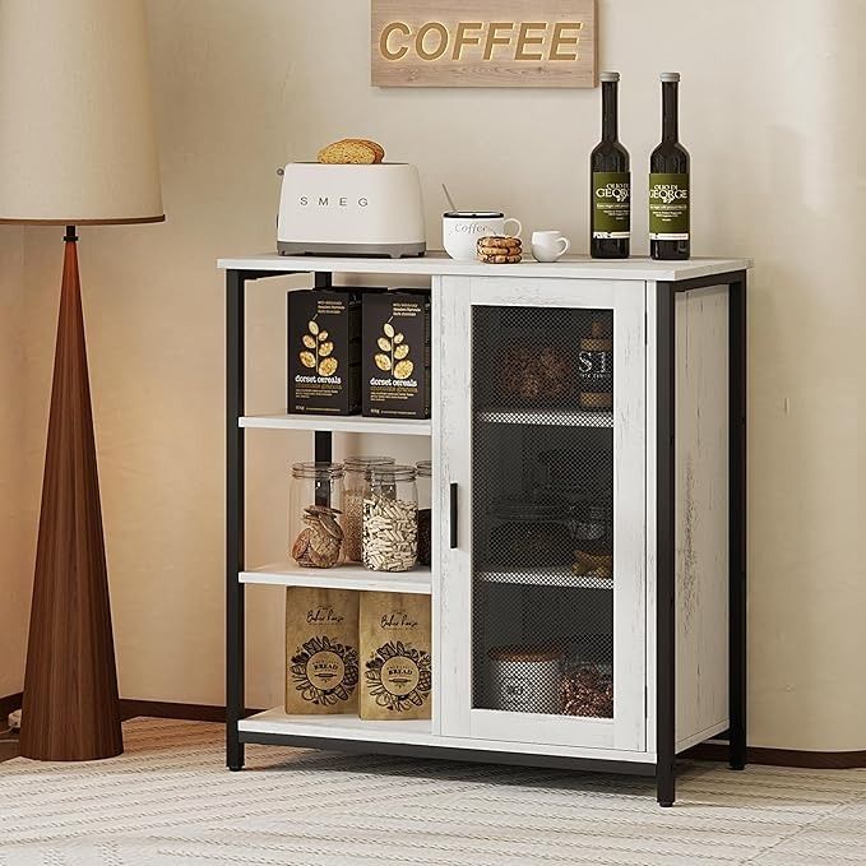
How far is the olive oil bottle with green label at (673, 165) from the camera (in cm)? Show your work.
Edge pixels: (670, 72), (669, 259)
True span ~ 35.4 cm
Span in pixels = sqrt((670 - 669)**2 + (259 - 72)**2) = 187 px
Focal length ~ 2930 px
Distance from the camera = focal length * true span / span in pixels = 2930 * 35.4 / 187 = 554.7 cm
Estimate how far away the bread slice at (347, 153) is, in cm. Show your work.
Edge pixels: (317, 157), (378, 157)
True span ~ 11.9 cm
Span in pixels = 378 - 317 = 61 px
Distance from the camera = focal length * true span / span in pixels = 2930 * 11.9 / 61 = 571.6 cm
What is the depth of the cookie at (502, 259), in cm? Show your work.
Edge pixels: (478, 259), (522, 259)
True span ~ 8.1 cm
Span in pixels = 522 - 478 = 44 px
Distance from the camera = focal length * true span / span in pixels = 2930 * 8.1 / 44 = 539.4 cm
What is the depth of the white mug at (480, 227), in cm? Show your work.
Edge pixels: (442, 235), (520, 235)
True span ~ 14.9 cm
Span in pixels = 520 - 442 = 78 px
Distance from the camera = focal length * true span / span in pixels = 2930 * 14.9 / 78 = 559.7 cm
